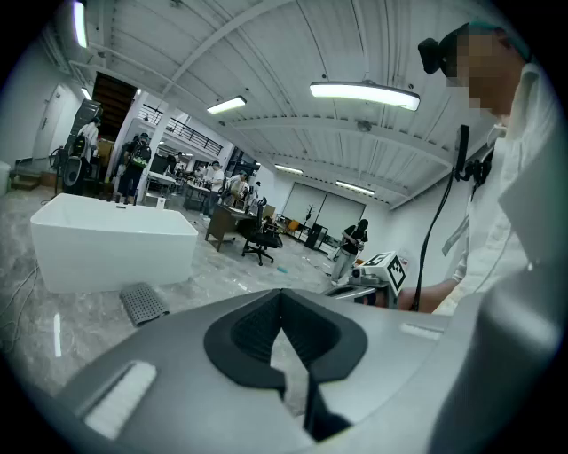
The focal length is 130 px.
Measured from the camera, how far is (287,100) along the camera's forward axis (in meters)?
1.808

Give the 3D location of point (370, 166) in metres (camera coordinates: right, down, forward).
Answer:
(2.168, -1.451, 2.780)

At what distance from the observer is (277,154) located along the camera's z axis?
14.657ft

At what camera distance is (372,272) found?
8.64 inches

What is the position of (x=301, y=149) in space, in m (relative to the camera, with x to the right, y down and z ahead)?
(0.545, -2.158, 3.481)

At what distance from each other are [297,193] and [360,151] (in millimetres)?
2905

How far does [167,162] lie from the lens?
289.4 centimetres

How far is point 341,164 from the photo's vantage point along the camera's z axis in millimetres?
3403

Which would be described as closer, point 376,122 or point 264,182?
point 376,122

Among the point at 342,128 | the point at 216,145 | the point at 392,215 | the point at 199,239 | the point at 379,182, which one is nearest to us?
the point at 342,128

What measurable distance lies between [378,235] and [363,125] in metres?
4.097

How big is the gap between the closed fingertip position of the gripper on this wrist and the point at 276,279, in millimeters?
2149

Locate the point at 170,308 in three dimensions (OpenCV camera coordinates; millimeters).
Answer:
(-940, 703, 827)

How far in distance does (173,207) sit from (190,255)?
3132 millimetres

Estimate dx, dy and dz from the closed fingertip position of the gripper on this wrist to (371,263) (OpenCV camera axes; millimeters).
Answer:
(174, 25, 128)

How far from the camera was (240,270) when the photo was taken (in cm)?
192.3

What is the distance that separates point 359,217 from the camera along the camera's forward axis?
176.65 inches

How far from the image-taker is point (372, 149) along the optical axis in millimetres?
2163

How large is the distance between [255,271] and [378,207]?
4698 mm

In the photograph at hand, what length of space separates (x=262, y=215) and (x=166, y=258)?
5.594 ft

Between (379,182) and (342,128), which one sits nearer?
(342,128)

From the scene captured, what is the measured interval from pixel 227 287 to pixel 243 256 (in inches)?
39.04

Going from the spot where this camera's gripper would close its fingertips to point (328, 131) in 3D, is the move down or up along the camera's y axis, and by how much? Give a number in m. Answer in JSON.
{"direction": "up", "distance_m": 1.920}

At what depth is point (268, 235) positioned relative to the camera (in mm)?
2735

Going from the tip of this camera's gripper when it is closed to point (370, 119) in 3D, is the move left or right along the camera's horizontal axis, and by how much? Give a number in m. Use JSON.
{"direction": "right", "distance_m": 1.343}

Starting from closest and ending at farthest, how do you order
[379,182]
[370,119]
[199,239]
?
1. [370,119]
2. [199,239]
3. [379,182]
